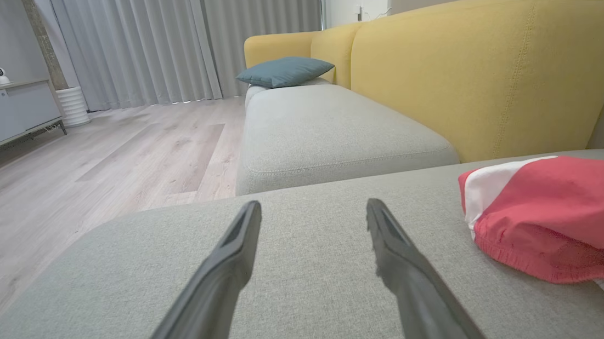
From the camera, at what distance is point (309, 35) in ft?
8.787

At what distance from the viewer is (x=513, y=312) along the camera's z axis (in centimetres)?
19.8

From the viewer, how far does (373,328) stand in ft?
0.664

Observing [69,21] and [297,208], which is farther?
[69,21]

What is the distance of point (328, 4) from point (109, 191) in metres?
2.843

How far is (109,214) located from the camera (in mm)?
1126

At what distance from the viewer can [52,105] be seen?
2364 millimetres

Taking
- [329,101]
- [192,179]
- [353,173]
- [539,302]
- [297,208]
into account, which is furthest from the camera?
[192,179]

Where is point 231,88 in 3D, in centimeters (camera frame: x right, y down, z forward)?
(-92.3, -106.0, 359.3)

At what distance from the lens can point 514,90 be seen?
559 millimetres

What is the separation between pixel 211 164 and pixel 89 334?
4.500 ft

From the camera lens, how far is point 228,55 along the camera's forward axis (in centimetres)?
344.7

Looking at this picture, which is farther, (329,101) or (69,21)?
(69,21)

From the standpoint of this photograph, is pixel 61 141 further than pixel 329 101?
Yes

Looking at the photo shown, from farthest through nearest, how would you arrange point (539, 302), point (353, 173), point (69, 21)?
point (69, 21)
point (353, 173)
point (539, 302)

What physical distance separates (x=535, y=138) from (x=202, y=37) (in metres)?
3.552

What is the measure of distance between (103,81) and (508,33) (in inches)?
160.68

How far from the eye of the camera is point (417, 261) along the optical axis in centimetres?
7.1

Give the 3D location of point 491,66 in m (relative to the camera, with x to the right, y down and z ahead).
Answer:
(0.427, -0.233, 0.588)

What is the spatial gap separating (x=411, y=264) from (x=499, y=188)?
0.232m

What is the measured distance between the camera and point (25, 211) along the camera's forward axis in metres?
1.214

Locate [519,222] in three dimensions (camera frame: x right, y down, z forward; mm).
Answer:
(178, 43, 207)

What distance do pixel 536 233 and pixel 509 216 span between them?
23mm
